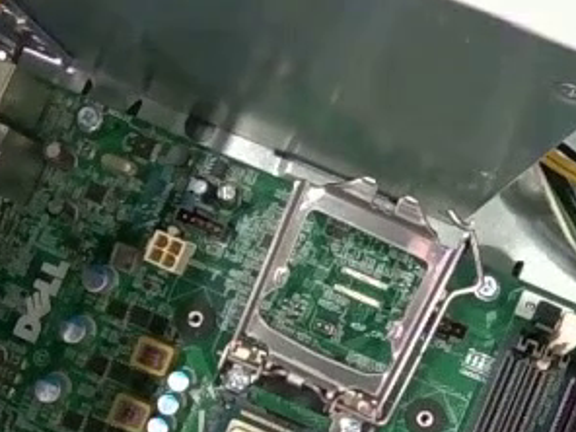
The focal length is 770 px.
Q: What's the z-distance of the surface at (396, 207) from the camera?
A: 8.0 inches or so.
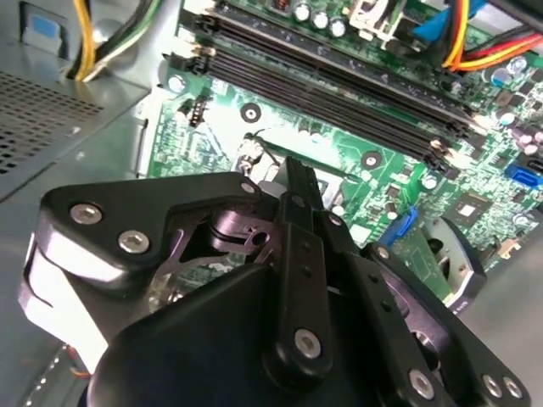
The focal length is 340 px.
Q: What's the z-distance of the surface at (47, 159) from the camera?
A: 4.7 inches or so.
